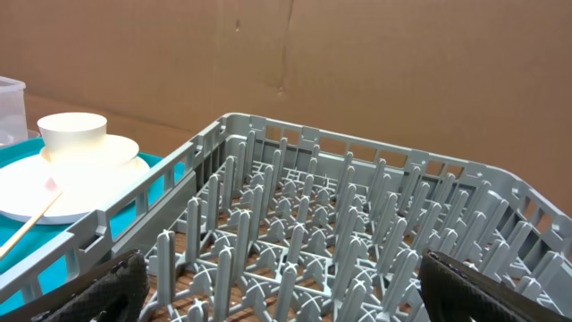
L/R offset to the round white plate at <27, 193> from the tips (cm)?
The side offset from the fingertips to the round white plate at <27, 193> works out to 31.1cm left.
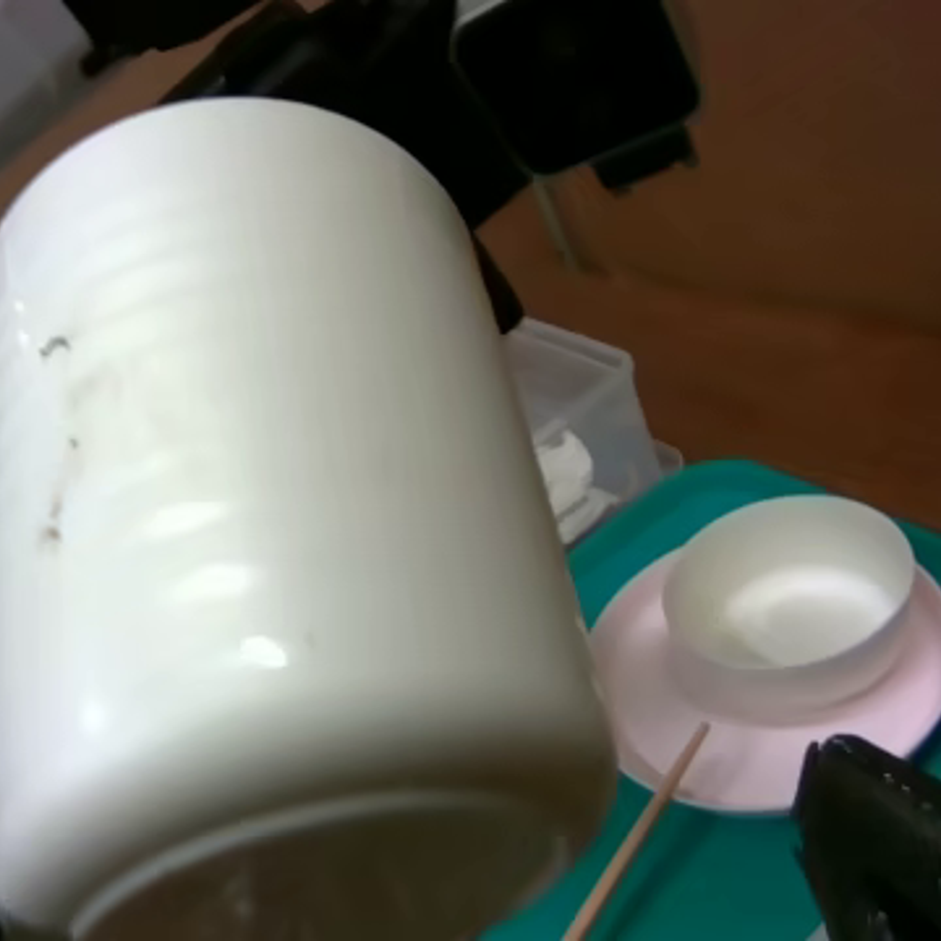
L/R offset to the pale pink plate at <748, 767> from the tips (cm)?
The side offset from the fingertips to the pale pink plate works out to 16.5cm right.
